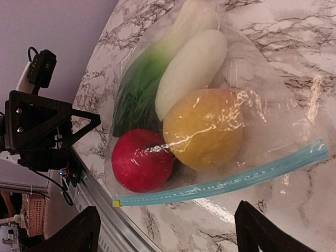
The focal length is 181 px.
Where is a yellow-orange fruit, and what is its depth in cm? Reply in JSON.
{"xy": [203, 129], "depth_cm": 14.2}
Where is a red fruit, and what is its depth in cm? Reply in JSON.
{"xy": [140, 160], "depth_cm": 18.7}
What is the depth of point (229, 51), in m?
0.216
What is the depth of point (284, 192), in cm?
14.0
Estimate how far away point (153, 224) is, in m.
0.236
